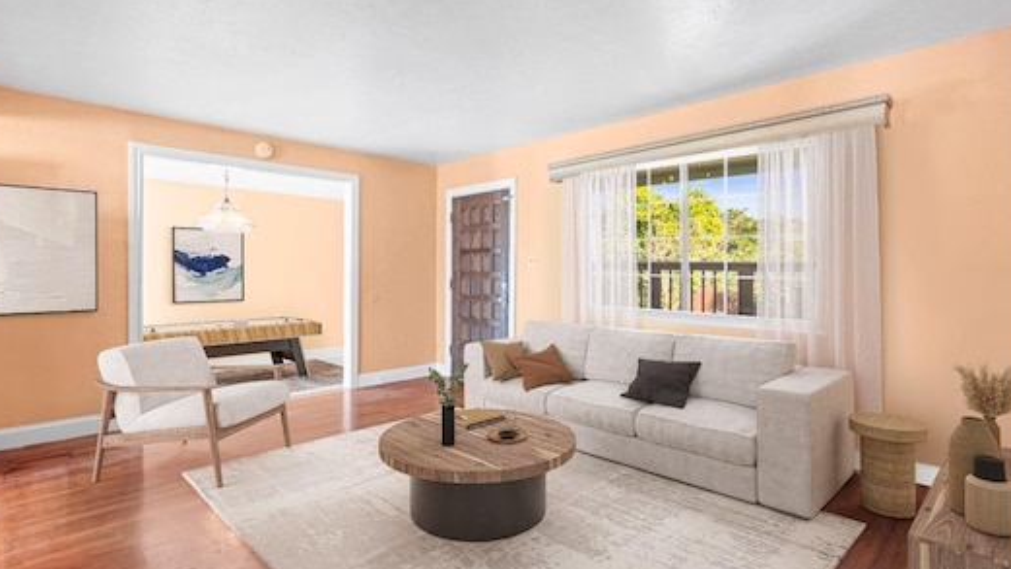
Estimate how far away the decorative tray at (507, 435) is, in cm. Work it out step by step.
Edges: (487, 437), (526, 435)
Actual size ≈ 20.2 cm
Size in the image = √((526 - 487)² + (437 - 435)²) = 39 px
Focal length ≈ 520 px
Depth = focal length × actual size / size in the image = 520 × 20.2 / 39 = 269.3 cm
